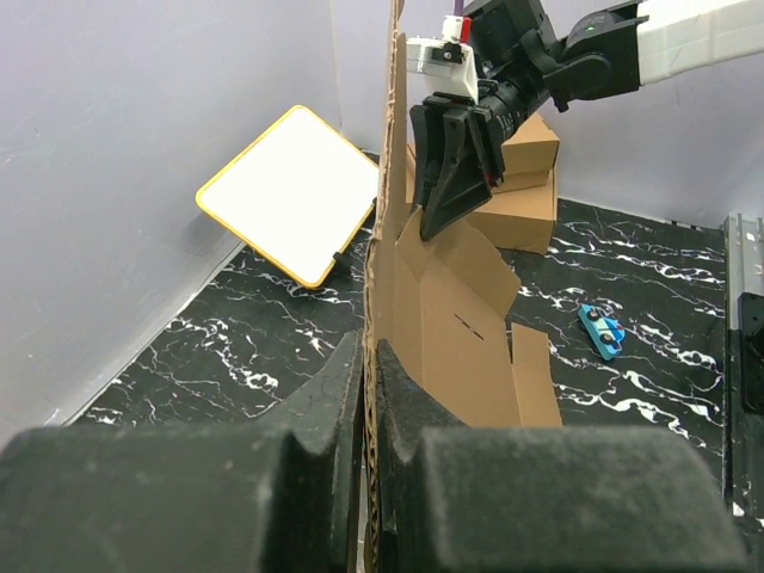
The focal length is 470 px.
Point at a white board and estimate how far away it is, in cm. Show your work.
Location: (295, 193)
Edges: (243, 150), (354, 235)
Span in pixels = sqrt((354 - 243)^2 + (235 - 150)^2) = 140 px
Physical span: about 21.1 cm
Depth = focal length * physical span / span in pixels = 470 * 21.1 / 140 = 70.8 cm
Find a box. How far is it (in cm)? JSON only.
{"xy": [518, 220], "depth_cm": 70.6}
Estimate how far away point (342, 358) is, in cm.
12.3
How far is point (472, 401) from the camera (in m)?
0.442
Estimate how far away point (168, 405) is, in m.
0.581
